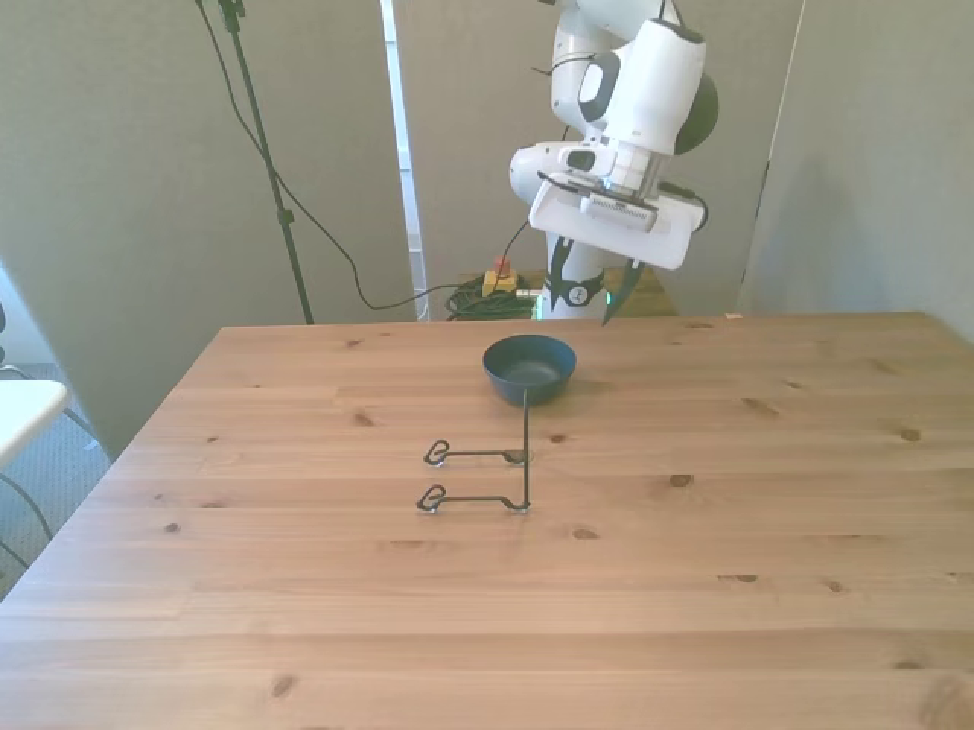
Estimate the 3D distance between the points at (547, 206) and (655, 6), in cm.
33.5
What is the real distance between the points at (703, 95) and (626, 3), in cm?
19.0
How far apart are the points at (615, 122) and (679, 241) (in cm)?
15.7
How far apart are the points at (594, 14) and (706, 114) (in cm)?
23.9
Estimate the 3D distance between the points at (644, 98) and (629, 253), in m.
0.17
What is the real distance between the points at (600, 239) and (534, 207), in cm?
8.9
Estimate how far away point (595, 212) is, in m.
0.72
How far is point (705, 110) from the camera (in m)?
0.74
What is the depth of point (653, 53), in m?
0.63
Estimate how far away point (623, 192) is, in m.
0.68
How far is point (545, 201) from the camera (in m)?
0.73
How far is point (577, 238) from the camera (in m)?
0.74
